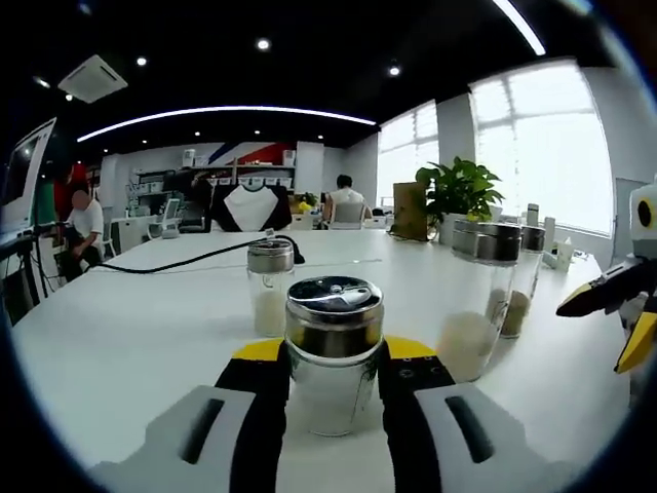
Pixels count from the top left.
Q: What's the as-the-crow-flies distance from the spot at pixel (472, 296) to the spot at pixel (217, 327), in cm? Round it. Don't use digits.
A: Twenty-three centimetres.
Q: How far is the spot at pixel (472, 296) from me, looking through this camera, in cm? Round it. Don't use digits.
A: Eleven centimetres.
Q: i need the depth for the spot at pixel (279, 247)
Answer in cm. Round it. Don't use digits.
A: Eighteen centimetres.
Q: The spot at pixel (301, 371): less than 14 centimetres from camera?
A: Yep.
